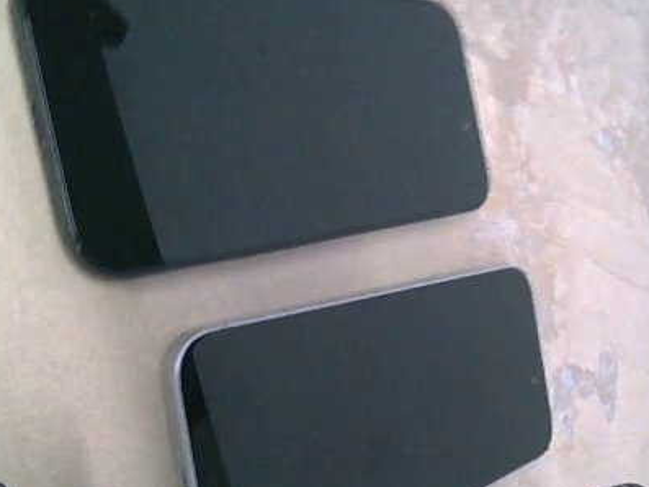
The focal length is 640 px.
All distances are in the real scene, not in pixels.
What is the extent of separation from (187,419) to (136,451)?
0.54 inches

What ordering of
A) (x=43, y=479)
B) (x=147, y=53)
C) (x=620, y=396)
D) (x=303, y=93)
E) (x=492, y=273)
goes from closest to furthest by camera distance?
(x=43, y=479), (x=147, y=53), (x=303, y=93), (x=492, y=273), (x=620, y=396)

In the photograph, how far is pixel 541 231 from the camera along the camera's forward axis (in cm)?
26.6

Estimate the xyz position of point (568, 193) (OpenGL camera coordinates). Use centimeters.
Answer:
(10.5, 2.1, -28.3)

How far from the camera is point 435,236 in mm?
221

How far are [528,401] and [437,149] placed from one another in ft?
0.31

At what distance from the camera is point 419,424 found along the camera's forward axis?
0.626ft

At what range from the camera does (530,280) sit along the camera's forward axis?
0.842ft

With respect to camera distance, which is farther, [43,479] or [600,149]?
[600,149]

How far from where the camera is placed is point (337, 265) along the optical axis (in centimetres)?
18.9

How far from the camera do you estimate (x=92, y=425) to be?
5.35 inches

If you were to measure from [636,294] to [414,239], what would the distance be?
0.16 m

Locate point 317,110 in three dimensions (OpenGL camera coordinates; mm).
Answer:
(-2, 36, -179)

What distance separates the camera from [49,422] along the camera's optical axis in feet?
0.43

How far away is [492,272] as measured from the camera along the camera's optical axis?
8.82 inches

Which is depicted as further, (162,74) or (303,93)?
(303,93)

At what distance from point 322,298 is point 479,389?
0.220 ft

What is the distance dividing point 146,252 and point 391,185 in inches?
3.21

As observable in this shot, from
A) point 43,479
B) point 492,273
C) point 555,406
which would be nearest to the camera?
point 43,479

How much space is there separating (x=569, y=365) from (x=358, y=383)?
0.432 feet

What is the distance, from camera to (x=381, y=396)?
183mm

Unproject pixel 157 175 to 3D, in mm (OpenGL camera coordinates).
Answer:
(-38, 15, -146)

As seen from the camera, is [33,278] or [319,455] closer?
[33,278]
